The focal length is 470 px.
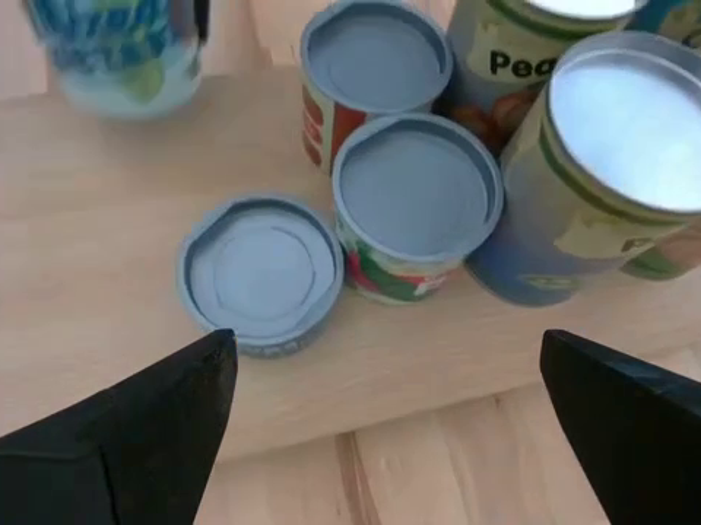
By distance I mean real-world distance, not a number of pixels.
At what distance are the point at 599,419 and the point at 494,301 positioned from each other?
0.140 meters

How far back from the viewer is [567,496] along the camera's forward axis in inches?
9.28

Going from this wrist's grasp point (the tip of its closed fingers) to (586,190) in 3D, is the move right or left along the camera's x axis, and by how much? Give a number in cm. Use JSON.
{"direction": "right", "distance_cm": 6.0}

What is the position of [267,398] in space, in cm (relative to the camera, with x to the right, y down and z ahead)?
(-3.5, 5.8, 19.9)

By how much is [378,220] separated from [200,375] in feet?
0.347

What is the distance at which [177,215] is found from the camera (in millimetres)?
228

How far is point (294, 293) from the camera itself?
18.9 centimetres

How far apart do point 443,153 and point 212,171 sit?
117mm

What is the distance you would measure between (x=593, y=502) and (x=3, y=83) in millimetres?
423

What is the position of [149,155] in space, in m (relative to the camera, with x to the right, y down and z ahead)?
(-0.102, -0.054, 0.239)

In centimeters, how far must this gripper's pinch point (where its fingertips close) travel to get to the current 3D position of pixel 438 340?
11.0

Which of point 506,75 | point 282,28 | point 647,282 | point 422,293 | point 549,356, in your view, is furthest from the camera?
point 282,28

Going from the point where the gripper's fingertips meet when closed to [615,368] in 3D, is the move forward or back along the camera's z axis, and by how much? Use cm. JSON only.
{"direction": "back", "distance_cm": 2.7}

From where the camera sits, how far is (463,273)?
22.7cm

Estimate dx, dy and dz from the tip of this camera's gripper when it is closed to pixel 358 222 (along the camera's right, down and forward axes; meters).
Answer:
(-0.008, -0.034, 0.066)

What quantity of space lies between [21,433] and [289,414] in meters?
0.144

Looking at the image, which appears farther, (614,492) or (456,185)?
(456,185)

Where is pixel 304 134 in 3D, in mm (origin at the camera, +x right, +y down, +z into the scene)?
(-23, -62, 231)

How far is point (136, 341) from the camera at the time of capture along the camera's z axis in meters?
0.203

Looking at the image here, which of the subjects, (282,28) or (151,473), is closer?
(151,473)

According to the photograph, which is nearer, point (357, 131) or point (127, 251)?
point (357, 131)

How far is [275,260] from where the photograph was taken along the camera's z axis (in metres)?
0.194

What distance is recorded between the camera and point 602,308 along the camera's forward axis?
0.743 feet

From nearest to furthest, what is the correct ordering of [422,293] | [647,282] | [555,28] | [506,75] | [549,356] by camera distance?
[549,356]
[555,28]
[506,75]
[422,293]
[647,282]

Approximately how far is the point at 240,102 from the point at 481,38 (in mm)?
133

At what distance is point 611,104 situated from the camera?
0.150m

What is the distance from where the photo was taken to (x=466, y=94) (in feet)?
0.668
